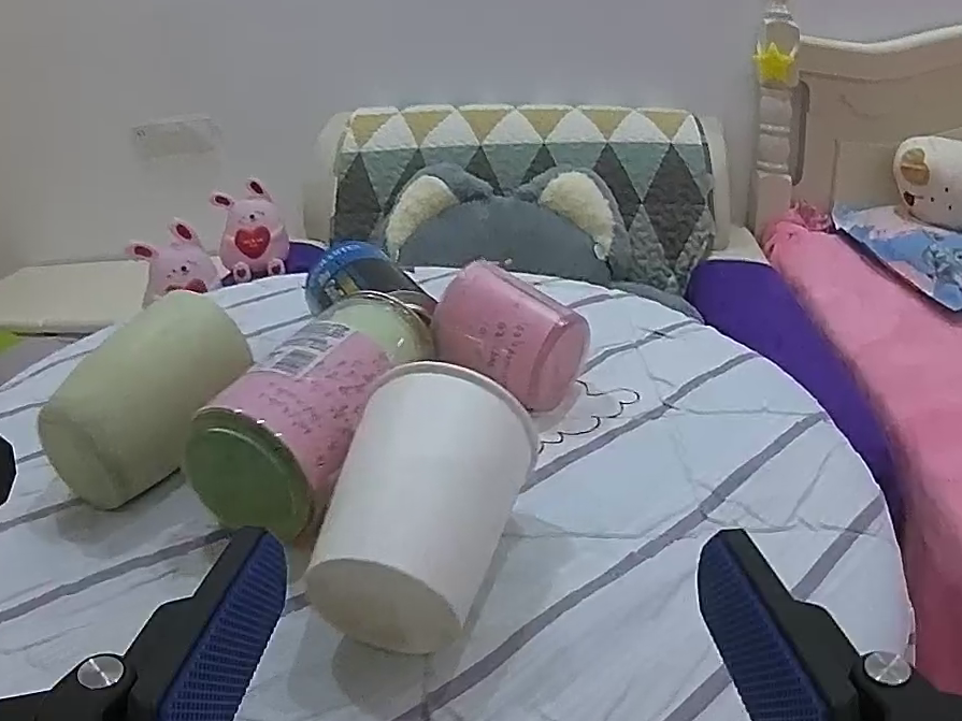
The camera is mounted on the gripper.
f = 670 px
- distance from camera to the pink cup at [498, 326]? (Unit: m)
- 0.334 metres.
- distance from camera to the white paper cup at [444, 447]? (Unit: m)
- 0.221 metres.
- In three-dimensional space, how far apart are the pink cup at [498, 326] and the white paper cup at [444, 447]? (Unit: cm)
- 12.5 centimetres.
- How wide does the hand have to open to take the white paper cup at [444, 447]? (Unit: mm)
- 57 millimetres.
